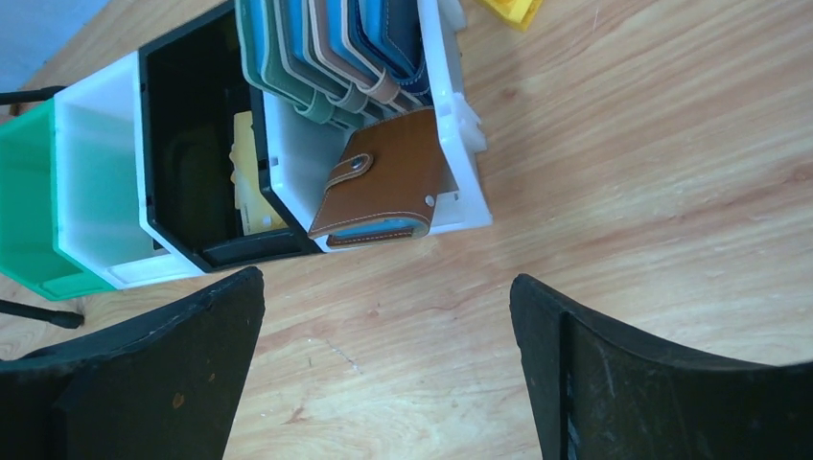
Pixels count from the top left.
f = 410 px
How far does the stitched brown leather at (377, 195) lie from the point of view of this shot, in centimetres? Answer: 23.6 centimetres
